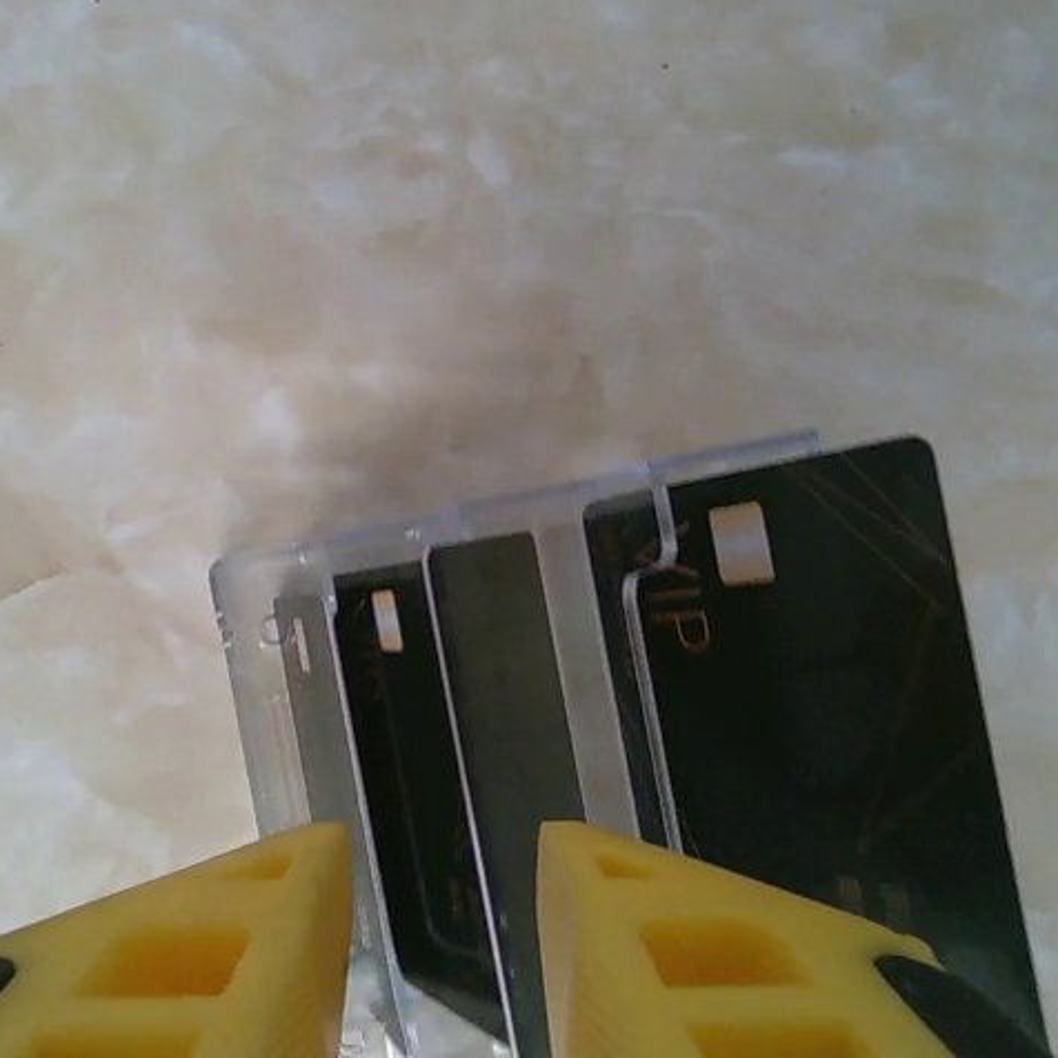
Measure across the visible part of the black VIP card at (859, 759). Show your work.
True size ≈ 4.5 cm
Endpoints: (673, 797), (985, 735)
Size in the image = sqrt((985 - 673)^2 + (797 - 735)^2) = 318 px
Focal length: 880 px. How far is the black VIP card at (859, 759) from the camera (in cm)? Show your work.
Distance from the camera = focal length * true size / size in the image = 880 * 4.5 / 318 = 12.5 cm
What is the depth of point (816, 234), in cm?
21.9
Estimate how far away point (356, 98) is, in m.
0.214
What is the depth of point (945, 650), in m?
0.105
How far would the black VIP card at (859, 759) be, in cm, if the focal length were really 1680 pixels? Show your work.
Distance from the camera = focal length * true size / size in the image = 1680 * 4.5 / 318 = 23.8 cm
